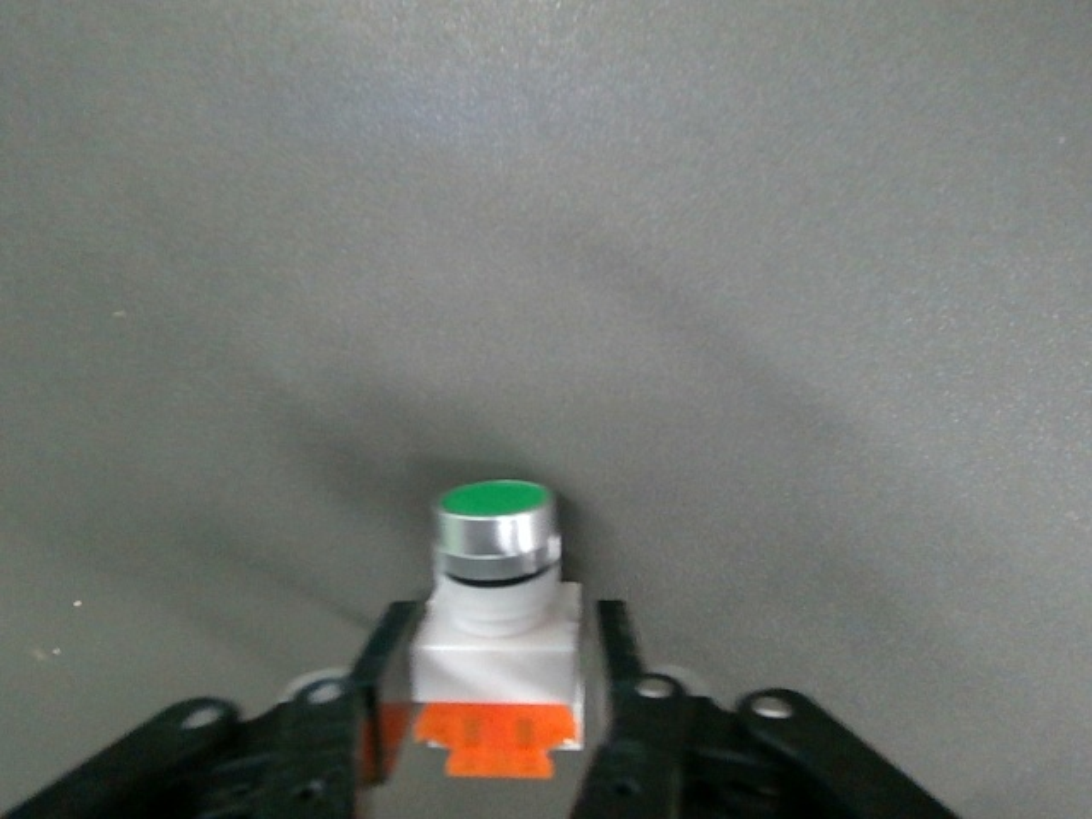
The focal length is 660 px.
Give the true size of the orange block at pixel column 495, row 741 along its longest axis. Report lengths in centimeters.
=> around 3.3 centimeters
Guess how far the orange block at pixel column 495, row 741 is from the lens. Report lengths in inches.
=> around 5.7 inches
